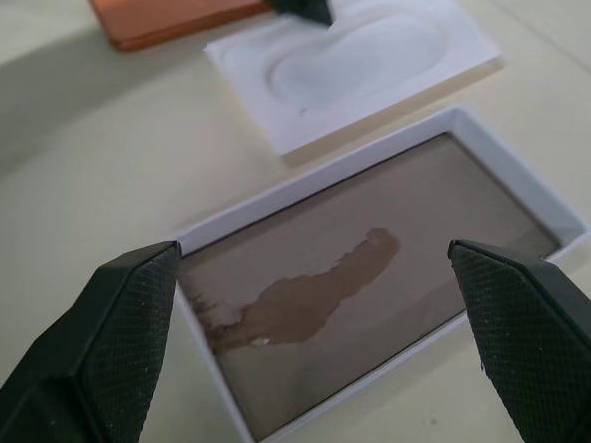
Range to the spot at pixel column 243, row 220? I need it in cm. 19.8 cm
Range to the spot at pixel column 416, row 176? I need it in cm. 22.0 cm
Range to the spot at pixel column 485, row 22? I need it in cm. 28.3 cm
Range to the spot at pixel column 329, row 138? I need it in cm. 23.0 cm
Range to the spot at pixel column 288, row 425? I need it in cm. 14.7 cm
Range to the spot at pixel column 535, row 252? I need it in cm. 19.7 cm
